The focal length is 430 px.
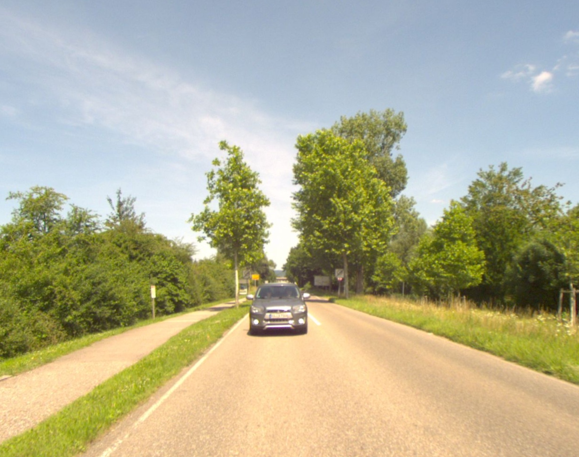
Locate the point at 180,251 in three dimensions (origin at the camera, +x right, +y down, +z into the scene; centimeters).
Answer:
(-852, 183, 3325)

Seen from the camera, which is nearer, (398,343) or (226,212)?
(398,343)

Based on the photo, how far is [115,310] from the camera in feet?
60.4

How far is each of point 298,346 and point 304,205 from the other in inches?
1041

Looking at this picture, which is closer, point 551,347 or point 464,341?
point 551,347

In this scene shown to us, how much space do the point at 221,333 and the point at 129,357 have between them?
3665 mm

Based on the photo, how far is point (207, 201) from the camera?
27.3 metres

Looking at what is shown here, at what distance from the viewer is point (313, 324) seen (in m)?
16.7

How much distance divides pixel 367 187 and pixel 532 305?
1692 cm

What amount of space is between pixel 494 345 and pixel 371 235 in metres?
28.0

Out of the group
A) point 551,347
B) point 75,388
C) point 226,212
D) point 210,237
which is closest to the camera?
point 75,388

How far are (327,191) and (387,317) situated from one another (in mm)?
21223

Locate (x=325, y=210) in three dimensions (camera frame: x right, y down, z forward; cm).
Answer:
(304, -138, 3687)

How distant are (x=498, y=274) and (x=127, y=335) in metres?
38.3

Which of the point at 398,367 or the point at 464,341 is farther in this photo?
the point at 464,341

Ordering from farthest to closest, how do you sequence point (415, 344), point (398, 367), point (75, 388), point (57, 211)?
point (57, 211) → point (415, 344) → point (398, 367) → point (75, 388)

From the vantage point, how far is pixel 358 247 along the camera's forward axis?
39008 millimetres

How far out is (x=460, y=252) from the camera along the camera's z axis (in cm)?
2529

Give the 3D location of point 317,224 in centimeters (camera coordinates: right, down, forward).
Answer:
(234, -22, 3681)

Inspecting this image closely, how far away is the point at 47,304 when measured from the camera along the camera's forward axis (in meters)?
14.4

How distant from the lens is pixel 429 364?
855 centimetres

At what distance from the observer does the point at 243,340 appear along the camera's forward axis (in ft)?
41.0

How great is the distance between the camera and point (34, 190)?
17.4 m
